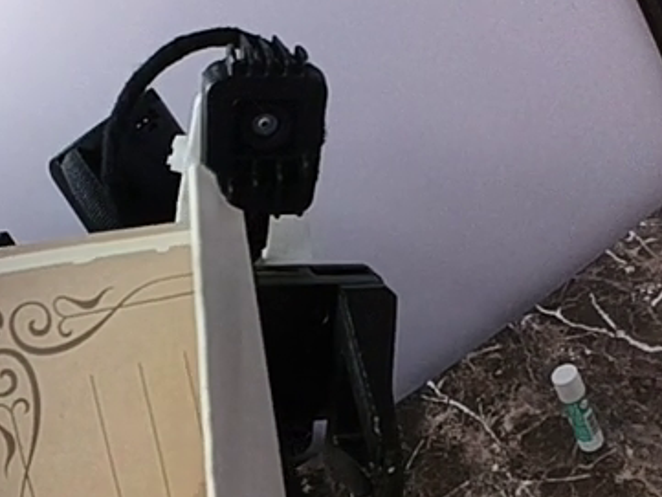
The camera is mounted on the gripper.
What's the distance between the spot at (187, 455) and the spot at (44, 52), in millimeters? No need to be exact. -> 572 millimeters
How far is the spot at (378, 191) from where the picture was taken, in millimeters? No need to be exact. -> The spot at (378, 191) sits about 711 millimeters away.
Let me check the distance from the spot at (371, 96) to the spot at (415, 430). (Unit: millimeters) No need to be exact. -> roughly 368 millimeters
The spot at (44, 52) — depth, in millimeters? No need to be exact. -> I'd estimate 592 millimeters.
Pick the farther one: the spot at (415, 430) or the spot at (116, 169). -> Probably the spot at (415, 430).
